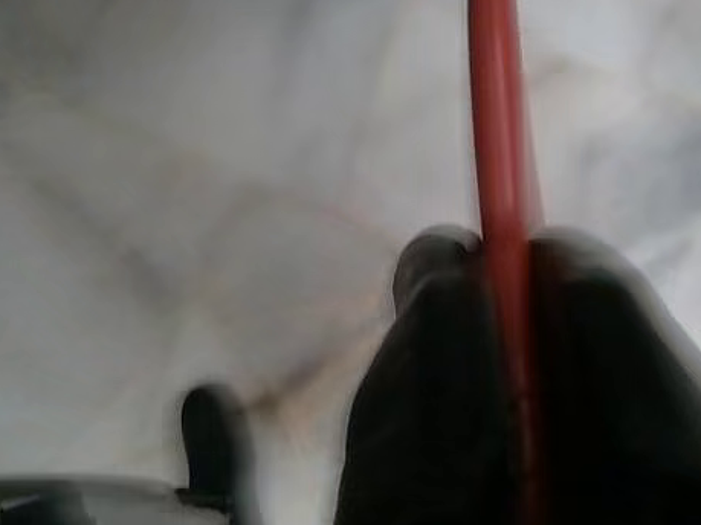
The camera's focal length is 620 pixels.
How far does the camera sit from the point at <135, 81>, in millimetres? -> about 848 mm
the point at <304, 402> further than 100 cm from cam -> nope
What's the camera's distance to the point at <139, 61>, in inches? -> about 33 in
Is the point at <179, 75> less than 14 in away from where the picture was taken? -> nope
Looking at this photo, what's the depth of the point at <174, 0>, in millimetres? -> about 837 mm
